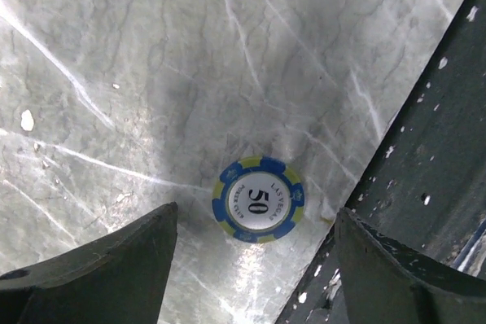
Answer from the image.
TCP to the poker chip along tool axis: 0.009 m.
